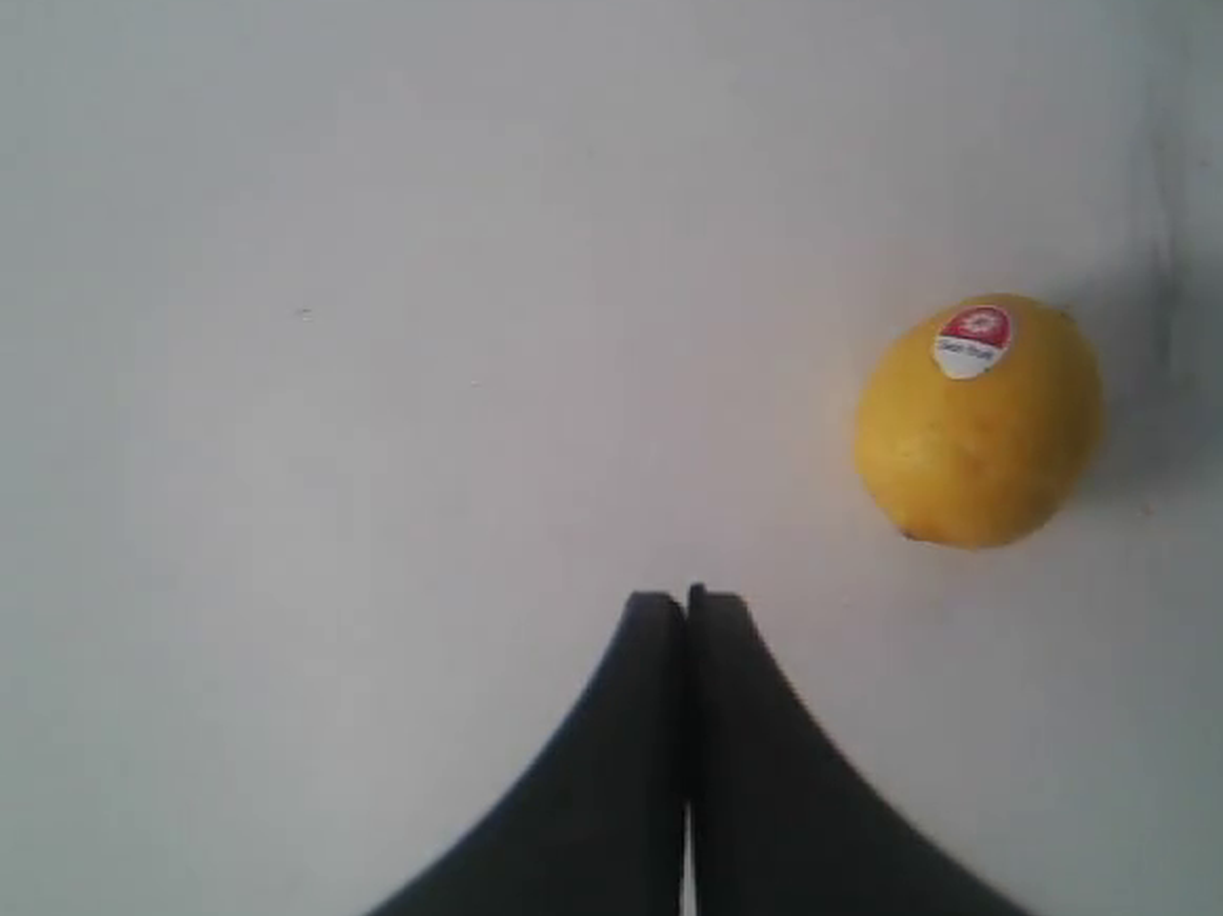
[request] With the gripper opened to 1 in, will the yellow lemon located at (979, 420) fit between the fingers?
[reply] No
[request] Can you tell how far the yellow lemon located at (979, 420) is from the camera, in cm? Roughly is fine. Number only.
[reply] 23
